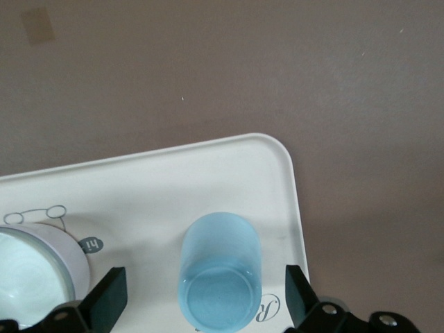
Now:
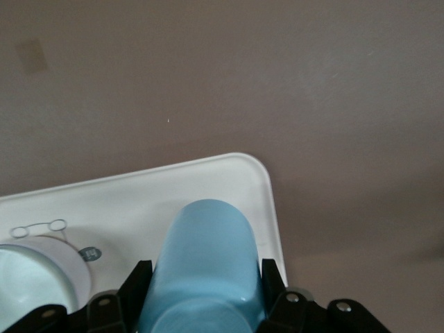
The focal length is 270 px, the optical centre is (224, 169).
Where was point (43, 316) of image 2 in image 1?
on the gripper
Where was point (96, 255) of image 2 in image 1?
[98, 247]
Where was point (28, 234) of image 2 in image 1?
[23, 220]
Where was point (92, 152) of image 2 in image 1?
[98, 131]
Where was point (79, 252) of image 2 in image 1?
[79, 242]
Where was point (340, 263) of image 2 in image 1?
[370, 262]
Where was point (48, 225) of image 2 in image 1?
[46, 211]
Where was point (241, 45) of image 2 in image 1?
[263, 18]
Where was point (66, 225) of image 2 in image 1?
[65, 212]
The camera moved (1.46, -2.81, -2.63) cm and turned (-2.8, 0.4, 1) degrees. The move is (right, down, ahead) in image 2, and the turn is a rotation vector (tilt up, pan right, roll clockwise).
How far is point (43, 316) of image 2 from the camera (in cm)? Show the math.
Same point in image 1: it moves with the camera, so can't triangulate
Estimated depth: about 10.0 cm
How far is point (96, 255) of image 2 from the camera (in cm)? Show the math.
Same point in image 1: (98, 247)
Lens distortion: small
Corrected for the turn = (98, 247) rotated by (2.8, -0.4, -1) degrees = (99, 235)
Disparity in y = 235 - 255 = -20 px
Pixels from centre = 235 - 169 = 66 px
Depth = (focal length * move down - pixels from centre * move ahead) / disparity = (270 * (-2.81) - 66 * (-2.63)) / (-20) = (-758.7 - (-173.58)) / (-20) = -585.12 / (-20) = 29.3 cm
